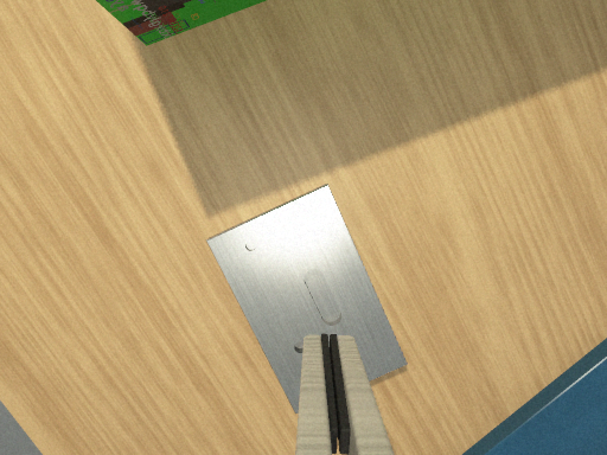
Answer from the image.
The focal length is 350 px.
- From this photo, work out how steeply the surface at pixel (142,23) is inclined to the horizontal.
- 90 deg
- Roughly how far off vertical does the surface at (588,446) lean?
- 90 deg
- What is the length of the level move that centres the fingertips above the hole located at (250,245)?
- 4.3 centimeters
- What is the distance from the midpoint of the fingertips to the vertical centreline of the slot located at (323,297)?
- 0.3 centimeters
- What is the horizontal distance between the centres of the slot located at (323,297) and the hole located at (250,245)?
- 4.3 centimeters
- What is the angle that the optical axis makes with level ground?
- 81 deg
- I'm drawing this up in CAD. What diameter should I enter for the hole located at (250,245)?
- 0.5 centimeters
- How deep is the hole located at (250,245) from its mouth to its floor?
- 0.3 centimeters
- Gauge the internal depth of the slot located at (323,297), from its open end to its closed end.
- 0.4 centimeters
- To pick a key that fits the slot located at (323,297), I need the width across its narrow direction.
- 1.0 centimeters
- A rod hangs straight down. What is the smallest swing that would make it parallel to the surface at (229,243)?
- 90 deg
